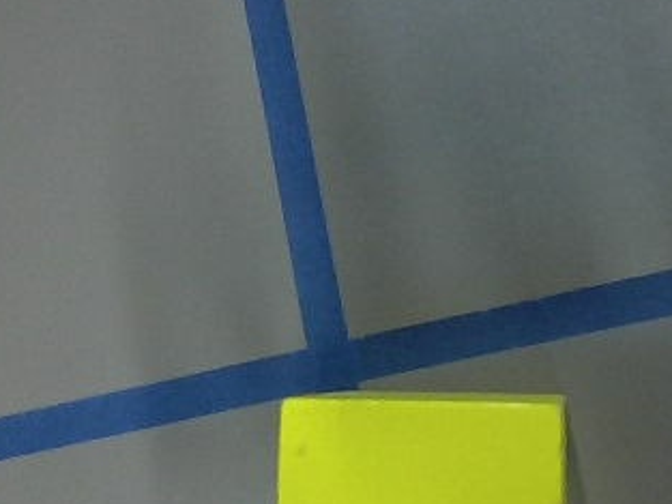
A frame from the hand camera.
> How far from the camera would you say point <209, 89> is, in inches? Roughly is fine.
Roughly 10 inches.
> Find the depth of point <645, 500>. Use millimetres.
Roughly 218 millimetres.
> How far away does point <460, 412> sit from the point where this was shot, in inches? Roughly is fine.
Roughly 7 inches.
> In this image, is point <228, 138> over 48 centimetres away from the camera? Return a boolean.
False
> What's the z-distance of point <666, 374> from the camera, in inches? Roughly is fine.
Roughly 9 inches.
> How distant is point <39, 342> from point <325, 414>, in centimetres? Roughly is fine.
Roughly 10 centimetres.
